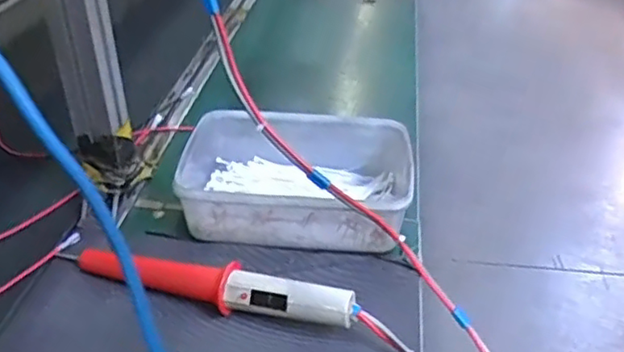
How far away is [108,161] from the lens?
622 millimetres

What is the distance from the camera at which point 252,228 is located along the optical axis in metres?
0.586

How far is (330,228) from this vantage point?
57.7cm

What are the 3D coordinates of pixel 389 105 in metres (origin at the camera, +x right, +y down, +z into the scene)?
(0.170, -0.155, 1.370)

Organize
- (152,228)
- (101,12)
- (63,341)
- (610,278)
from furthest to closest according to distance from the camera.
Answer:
1. (610,278)
2. (152,228)
3. (101,12)
4. (63,341)

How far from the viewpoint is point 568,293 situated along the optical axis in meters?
1.555

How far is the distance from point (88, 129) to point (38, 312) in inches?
6.98

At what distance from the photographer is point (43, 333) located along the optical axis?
1.650 feet

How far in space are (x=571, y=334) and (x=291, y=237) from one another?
1.104m

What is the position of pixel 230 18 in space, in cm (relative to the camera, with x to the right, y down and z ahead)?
(-14.8, -28.3, 112.9)

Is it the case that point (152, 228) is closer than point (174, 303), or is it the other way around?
point (174, 303)

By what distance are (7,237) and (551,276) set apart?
1362mm

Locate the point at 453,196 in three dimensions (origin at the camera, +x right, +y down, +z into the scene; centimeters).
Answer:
(47.3, 6.9, 209.2)

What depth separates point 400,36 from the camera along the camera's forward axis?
125.2 cm

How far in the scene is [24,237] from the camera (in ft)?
2.030

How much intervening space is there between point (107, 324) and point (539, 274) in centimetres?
134.6

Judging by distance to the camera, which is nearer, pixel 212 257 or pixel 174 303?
pixel 174 303

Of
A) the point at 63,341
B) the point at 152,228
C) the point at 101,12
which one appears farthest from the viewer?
the point at 152,228

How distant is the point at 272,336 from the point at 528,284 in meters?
1.234

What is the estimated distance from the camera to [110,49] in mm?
583

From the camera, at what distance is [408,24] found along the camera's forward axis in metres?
1.228

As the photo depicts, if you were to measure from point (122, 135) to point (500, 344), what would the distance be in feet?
3.530

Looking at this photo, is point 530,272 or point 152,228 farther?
point 530,272
